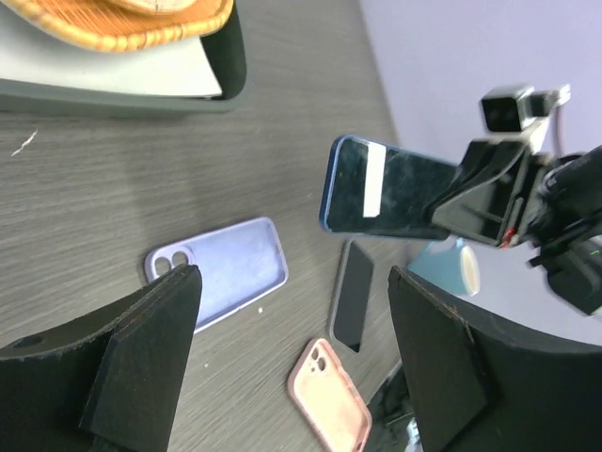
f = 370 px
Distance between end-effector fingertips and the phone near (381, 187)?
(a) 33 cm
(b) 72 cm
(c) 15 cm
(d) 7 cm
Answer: c
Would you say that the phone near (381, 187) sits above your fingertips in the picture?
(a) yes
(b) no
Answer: a
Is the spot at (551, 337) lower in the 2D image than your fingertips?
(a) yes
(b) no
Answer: a
